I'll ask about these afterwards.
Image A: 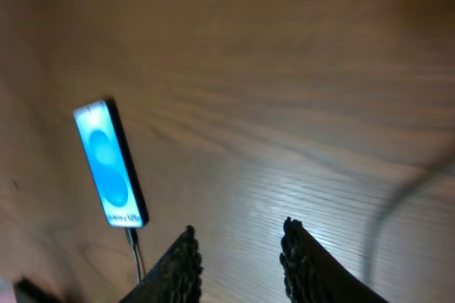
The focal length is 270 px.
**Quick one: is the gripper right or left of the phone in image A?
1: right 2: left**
1: right

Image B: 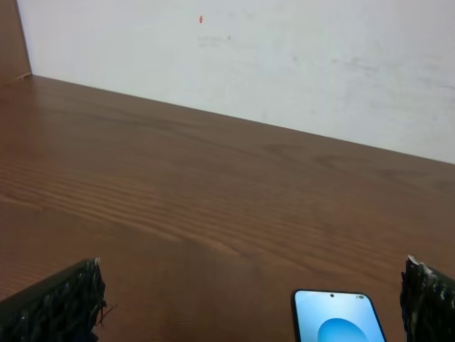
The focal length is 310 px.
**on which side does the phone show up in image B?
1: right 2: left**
1: right

